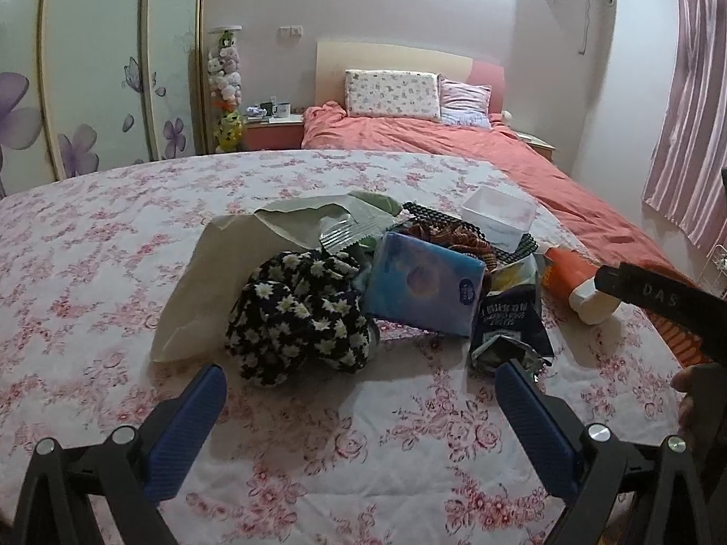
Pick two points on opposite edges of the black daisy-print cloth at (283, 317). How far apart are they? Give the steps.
Physical size ≈ 7.0 cm
Edge pixels: (226, 329), (360, 303)
Size in pixels = √((360 − 226)² + (329 − 303)²) = 136 px
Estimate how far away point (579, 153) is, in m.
2.55
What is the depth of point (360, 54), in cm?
191.2
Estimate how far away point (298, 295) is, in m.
0.16
